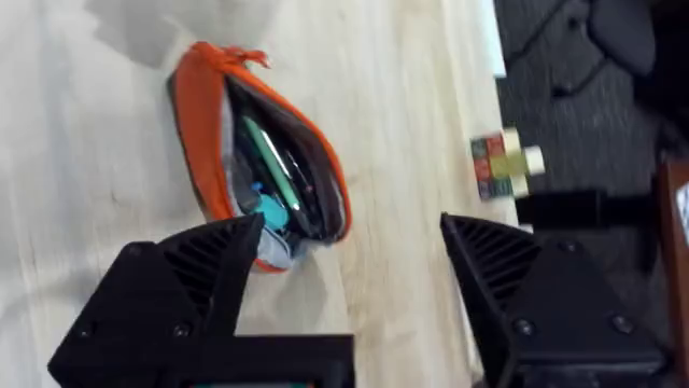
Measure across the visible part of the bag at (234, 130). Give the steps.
True size ≈ 20.8 cm
Opposite edges: (182, 58), (314, 240)
Apparent size = √((314 − 182)² + (240 − 58)²) = 225 px
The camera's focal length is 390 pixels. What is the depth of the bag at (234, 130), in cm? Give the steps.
Depth = focal length × true size / apparent size = 390 × 20.8 / 225 = 36.1 cm
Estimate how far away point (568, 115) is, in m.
2.289
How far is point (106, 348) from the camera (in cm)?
10.6
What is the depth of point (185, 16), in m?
0.398
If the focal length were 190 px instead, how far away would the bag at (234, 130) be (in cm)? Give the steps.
Depth = focal length × true size / apparent size = 190 × 20.8 / 225 = 17.6 cm
